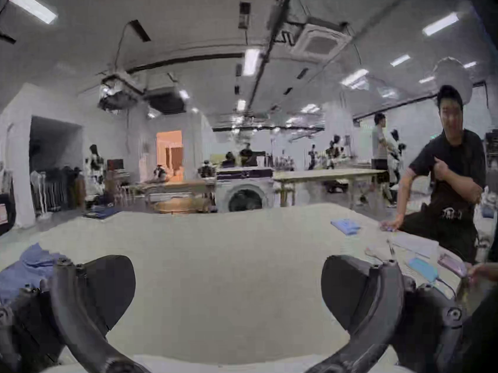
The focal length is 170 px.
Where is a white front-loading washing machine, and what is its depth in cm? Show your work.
Location: (242, 188)
Edges: (215, 190), (273, 187)
Apparent size = sqrt((273 - 215)^2 + (190 - 187)^2) = 58 px
Real size ≈ 59.1 cm
Depth = focal length * real size / apparent size = 170 * 59.1 / 58 = 173.2 cm
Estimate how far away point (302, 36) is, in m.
2.23
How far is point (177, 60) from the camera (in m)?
3.60
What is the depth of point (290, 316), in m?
0.27
